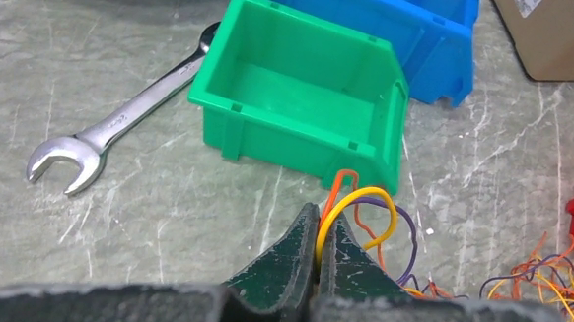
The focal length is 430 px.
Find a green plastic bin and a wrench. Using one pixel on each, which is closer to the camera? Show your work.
Green plastic bin: pixel (300, 88), depth ≈ 42.4 cm
Wrench: pixel (82, 147), depth ≈ 33.3 cm
Comparison: 33.3 < 42.4
Answer: wrench
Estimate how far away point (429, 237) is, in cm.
39.3
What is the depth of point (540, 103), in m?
0.522
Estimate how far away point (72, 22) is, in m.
0.387
